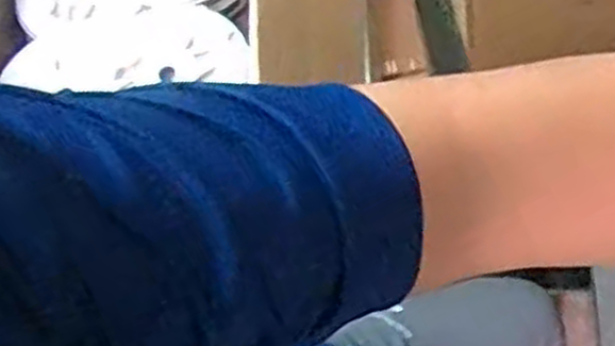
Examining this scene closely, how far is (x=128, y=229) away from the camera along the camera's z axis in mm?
254

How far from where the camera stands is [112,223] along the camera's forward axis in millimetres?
250

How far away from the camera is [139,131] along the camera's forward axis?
10.63 inches

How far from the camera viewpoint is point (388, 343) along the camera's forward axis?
2.107ft

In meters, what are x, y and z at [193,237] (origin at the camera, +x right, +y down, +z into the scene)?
(-0.034, 0.020, 0.267)

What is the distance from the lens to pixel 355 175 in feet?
0.96

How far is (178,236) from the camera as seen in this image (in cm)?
26.4

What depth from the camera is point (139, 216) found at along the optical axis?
0.26m

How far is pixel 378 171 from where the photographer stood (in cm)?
29.5

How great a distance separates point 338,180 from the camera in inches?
11.42
